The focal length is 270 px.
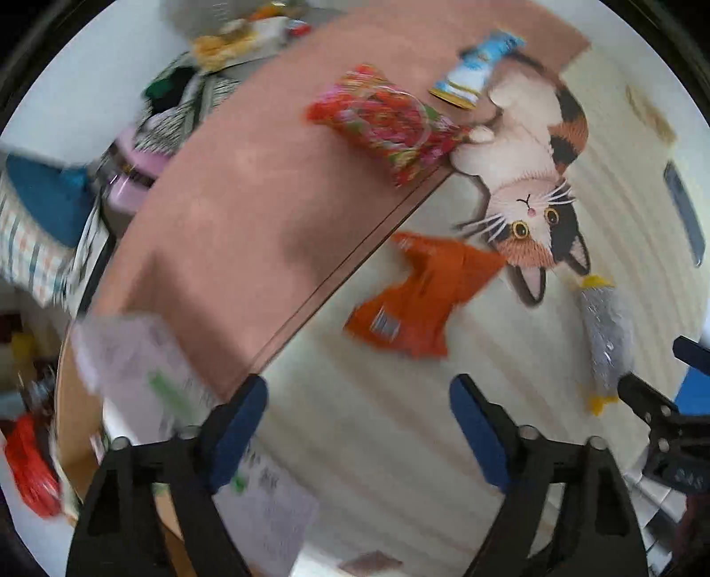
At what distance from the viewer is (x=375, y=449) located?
19.7 centimetres

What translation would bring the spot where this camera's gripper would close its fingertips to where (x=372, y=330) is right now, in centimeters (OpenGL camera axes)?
(1.0, 1.7, -4.1)

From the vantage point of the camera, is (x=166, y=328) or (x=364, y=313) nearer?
(x=364, y=313)

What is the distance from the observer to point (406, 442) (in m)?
0.194

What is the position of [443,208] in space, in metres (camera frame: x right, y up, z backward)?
(0.065, 0.069, -0.187)

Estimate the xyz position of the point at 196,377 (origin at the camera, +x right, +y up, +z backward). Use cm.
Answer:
(-14.8, -6.9, -21.3)

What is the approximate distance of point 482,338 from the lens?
0.186 metres

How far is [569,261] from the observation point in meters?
0.174

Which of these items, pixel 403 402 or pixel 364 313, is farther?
pixel 403 402

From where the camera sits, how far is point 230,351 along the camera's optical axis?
0.692ft

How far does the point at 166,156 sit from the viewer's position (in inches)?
22.11

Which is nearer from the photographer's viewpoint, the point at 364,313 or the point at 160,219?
the point at 364,313

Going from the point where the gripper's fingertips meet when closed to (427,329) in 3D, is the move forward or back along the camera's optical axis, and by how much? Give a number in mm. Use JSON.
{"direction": "forward", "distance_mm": 37}

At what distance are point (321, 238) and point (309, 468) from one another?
7.65 inches

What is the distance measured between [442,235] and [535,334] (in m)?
0.108

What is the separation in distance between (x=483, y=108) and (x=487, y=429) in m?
0.250

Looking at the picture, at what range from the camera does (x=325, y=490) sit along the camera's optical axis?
204mm

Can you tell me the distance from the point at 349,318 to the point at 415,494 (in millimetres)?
170

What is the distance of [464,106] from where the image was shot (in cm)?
17.7

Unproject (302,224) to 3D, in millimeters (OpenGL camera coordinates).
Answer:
(-41, 59, -200)

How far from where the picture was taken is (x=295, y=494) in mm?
200

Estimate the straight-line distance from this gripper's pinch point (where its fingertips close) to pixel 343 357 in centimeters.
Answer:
6.9

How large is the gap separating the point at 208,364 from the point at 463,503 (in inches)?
10.63

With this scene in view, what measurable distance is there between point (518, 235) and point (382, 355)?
141mm

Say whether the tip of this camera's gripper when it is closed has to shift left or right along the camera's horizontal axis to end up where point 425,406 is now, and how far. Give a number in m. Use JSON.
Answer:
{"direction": "right", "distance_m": 0.053}
